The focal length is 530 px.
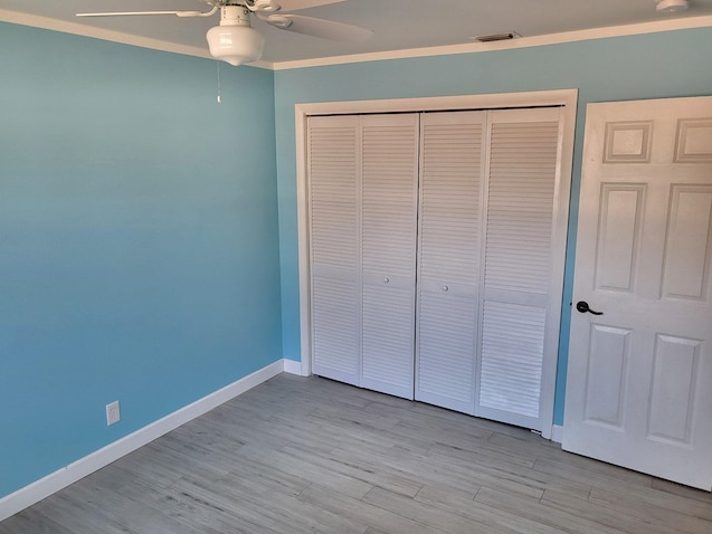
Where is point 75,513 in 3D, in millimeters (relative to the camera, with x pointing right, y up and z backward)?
(-1363, -1197, -2562)

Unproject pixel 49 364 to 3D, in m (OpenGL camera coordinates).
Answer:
(-1.52, -0.49, -2.62)

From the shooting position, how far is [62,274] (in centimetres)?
261

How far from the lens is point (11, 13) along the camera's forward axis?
2.30 meters

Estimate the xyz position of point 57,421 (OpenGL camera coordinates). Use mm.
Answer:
(-1522, -789, -2689)

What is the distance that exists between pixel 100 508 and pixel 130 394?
25.0 inches

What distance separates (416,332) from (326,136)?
150cm

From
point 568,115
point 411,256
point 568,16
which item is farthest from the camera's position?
point 411,256

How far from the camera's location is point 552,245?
3.01 metres

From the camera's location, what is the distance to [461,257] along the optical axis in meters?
3.34

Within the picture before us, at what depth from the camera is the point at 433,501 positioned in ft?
8.71

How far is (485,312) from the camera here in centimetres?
331

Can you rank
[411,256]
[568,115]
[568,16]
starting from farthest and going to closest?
1. [411,256]
2. [568,115]
3. [568,16]

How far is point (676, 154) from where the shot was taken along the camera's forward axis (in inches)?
99.4

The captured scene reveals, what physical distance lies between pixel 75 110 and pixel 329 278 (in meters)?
1.97

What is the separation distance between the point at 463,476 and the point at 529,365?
800 millimetres

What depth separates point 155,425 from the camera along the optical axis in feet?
10.6

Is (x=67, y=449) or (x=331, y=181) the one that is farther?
(x=331, y=181)

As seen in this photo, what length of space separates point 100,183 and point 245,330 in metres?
1.50

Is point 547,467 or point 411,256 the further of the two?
point 411,256

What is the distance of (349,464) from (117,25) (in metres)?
2.59

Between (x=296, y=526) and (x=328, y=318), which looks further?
(x=328, y=318)

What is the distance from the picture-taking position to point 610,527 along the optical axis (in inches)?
96.6
